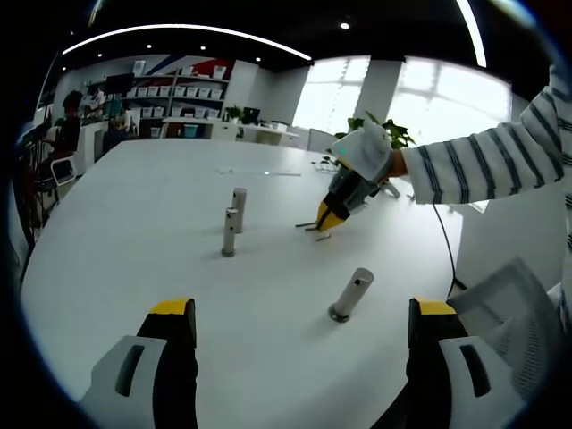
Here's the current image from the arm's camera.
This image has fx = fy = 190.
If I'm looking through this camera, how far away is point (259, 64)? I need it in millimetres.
4414mm
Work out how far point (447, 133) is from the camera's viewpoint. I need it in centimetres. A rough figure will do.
165cm
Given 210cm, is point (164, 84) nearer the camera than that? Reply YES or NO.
NO
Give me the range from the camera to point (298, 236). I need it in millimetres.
311mm
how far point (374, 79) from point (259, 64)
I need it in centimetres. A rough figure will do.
415cm
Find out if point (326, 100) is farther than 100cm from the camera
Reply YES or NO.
YES
